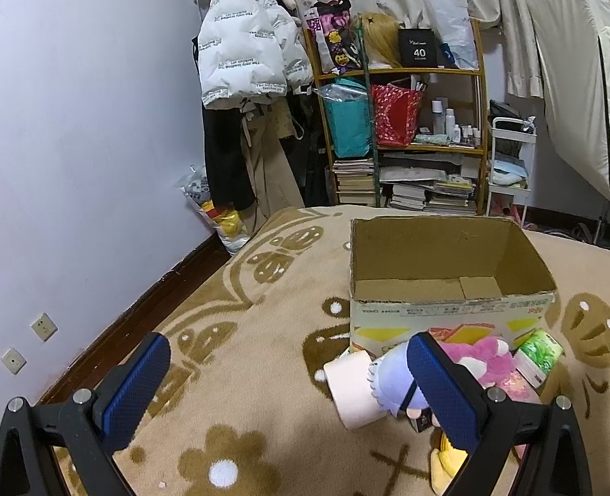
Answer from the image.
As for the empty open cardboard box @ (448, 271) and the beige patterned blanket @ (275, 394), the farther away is the empty open cardboard box.
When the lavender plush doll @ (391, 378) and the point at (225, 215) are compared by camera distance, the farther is the point at (225, 215).
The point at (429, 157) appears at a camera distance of 107.4 cm.
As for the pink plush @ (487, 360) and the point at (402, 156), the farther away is the point at (402, 156).
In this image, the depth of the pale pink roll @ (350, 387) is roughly 25.0 cm.
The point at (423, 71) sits 84.3 cm from the camera.
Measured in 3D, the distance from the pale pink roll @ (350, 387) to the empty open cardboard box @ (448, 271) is 24.1 cm.
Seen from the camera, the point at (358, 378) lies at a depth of 25.6 cm.
